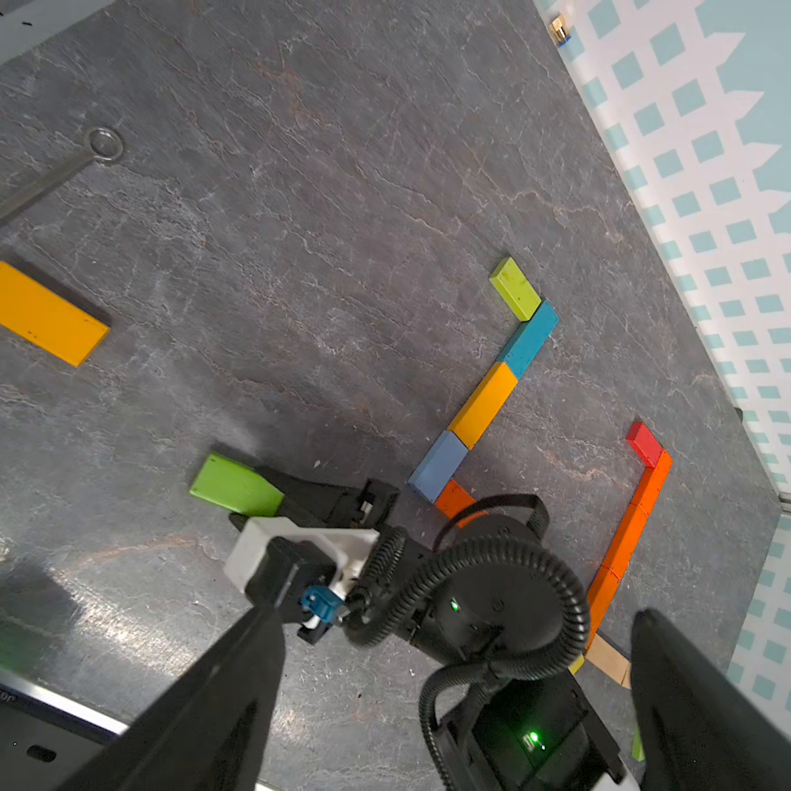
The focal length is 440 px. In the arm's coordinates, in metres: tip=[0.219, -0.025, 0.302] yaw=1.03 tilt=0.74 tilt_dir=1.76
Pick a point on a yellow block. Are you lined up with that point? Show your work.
Yellow block: pixel (6, 298)
Spot straight below the gripper: (235, 455)
Offset right in the image: about -0.123 m
Offset up in the image: about 0.098 m
Image right, in the arm's axes = (cos(yaw), sin(yaw)) = (cos(1.03), sin(1.03)) = (0.515, 0.857)
Image up, in the arm's axes = (-sin(yaw), cos(yaw)) = (-0.857, 0.515)
Move = offset right * image right + offset up * image up = -0.123 * (0.515, 0.857) + 0.098 * (-0.857, 0.515) = (-0.147, -0.055) m
Goal = tip + move = (0.219, -0.025) + (-0.147, -0.055) = (0.072, -0.080) m
Distance to move = sqrt((-0.147)^2 + (-0.055)^2) = 0.157 m
Lined up (within 0.02 m)? 0.157 >= 0.02, so no
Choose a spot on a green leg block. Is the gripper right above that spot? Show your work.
Green leg block: pixel (230, 484)
Spot straight below the gripper: (235, 455)
Offset right in the image: about -0.006 m
Offset up in the image: about -0.017 m
Image right, in the arm's axes = (cos(yaw), sin(yaw)) = (cos(1.03), sin(1.03)) = (0.515, 0.857)
Image up, in the arm's axes = (-sin(yaw), cos(yaw)) = (-0.857, 0.515)
Move = offset right * image right + offset up * image up = -0.006 * (0.515, 0.857) + (-0.017) * (-0.857, 0.515) = (0.011, -0.014) m
Goal = tip + move = (0.219, -0.025) + (0.011, -0.014) = (0.230, -0.039) m
Distance to move = sqrt(0.011^2 + (-0.014)^2) = 0.018 m
Lined up (within 0.02 m)? 0.018 < 0.02, so yes
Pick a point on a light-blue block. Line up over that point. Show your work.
Light-blue block: pixel (445, 457)
Spot straight below the gripper: (235, 455)
Offset right in the image: about 0.180 m
Offset up in the image: about -0.016 m
Image right, in the arm's axes = (cos(yaw), sin(yaw)) = (cos(1.03), sin(1.03)) = (0.515, 0.857)
Image up, in the arm's axes = (-sin(yaw), cos(yaw)) = (-0.857, 0.515)
Move = offset right * image right + offset up * image up = 0.180 * (0.515, 0.857) + (-0.016) * (-0.857, 0.515) = (0.106, 0.146) m
Goal = tip + move = (0.219, -0.025) + (0.106, 0.146) = (0.325, 0.121) m
Distance to move = sqrt(0.106^2 + 0.146^2) = 0.180 m
Already lined up (within 0.02 m)? 0.180 >= 0.02, so no
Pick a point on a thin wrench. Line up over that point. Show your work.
Thin wrench: pixel (102, 144)
Spot straight below the gripper: (235, 455)
Offset right in the image: about -0.079 m
Offset up in the image: about 0.198 m
Image right, in the arm's axes = (cos(yaw), sin(yaw)) = (cos(1.03), sin(1.03)) = (0.515, 0.857)
Image up, in the arm's axes = (-sin(yaw), cos(yaw)) = (-0.857, 0.515)
Move = offset right * image right + offset up * image up = -0.079 * (0.515, 0.857) + 0.198 * (-0.857, 0.515) = (-0.210, 0.034) m
Goal = tip + move = (0.219, -0.025) + (-0.210, 0.034) = (0.009, 0.009) m
Distance to move = sqrt((-0.210)^2 + 0.034^2) = 0.213 m
Already lined up (within 0.02 m)? 0.213 >= 0.02, so no
